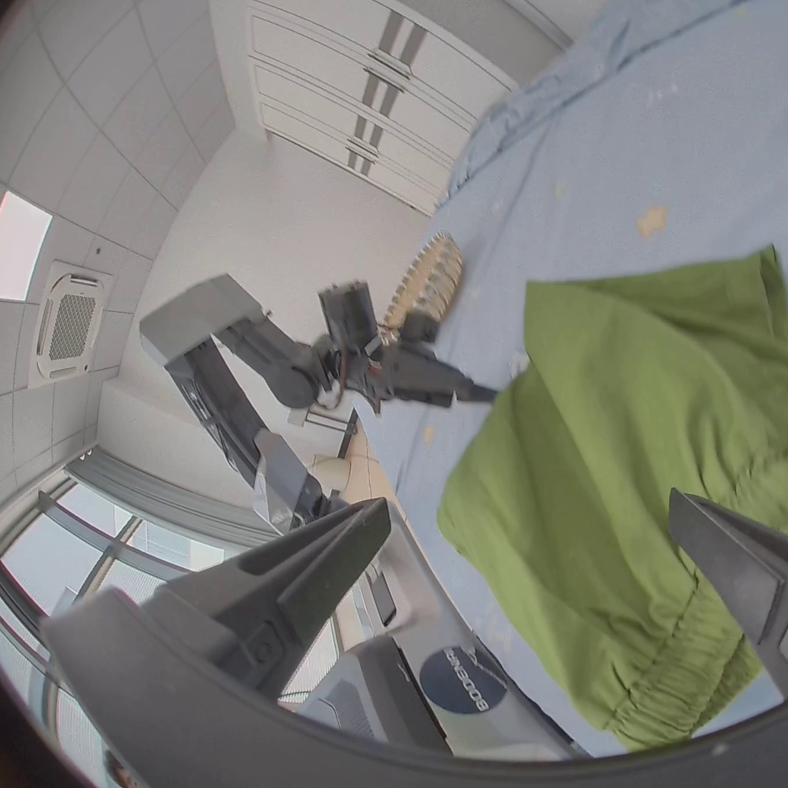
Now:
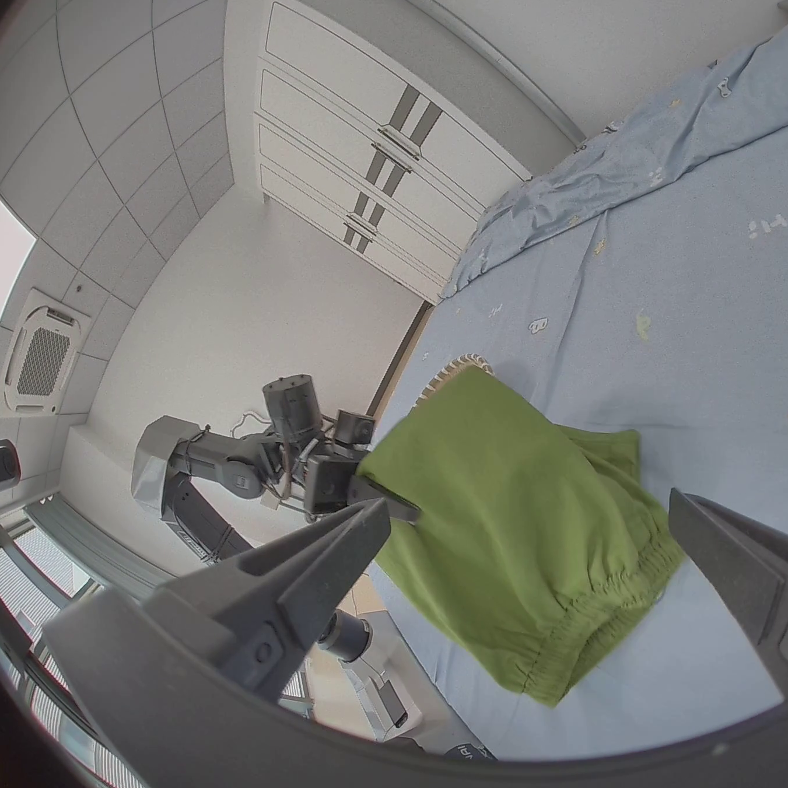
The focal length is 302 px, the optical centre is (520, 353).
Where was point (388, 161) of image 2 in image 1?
[381, 83]
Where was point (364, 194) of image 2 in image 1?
[362, 117]
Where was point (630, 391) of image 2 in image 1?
[539, 234]
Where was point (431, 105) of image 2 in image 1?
[416, 27]
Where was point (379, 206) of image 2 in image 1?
[377, 127]
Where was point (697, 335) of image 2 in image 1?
[589, 184]
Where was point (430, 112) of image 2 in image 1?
[415, 34]
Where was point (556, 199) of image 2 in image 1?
[525, 101]
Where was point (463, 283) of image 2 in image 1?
[453, 190]
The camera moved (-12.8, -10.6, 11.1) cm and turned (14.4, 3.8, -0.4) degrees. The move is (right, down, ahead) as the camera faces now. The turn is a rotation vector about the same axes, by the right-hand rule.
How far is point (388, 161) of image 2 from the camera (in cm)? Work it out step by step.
In image 1: (381, 83)
Lens distortion: too large to triangulate
Depth: about 129.1 cm
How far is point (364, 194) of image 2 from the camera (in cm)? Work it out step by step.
In image 1: (362, 117)
Lens distortion: too large to triangulate
Depth: about 154.9 cm
